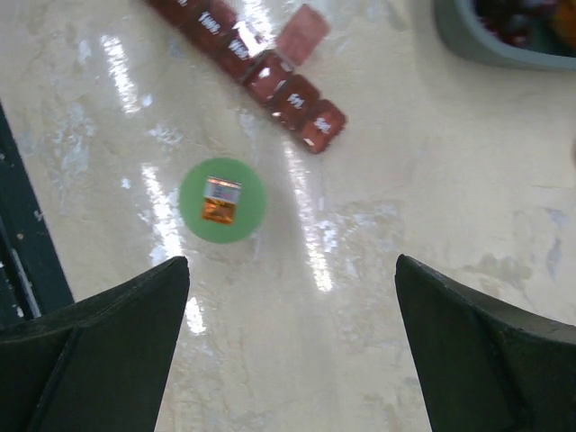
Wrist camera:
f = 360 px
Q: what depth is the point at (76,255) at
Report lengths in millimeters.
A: 295 millimeters.
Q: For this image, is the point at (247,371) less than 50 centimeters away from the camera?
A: Yep.
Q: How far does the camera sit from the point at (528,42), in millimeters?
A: 284 millimeters.
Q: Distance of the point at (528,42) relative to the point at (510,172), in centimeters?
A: 11.1 centimeters.
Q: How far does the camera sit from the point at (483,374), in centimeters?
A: 8.2 centimeters.
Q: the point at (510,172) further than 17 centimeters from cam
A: Yep.
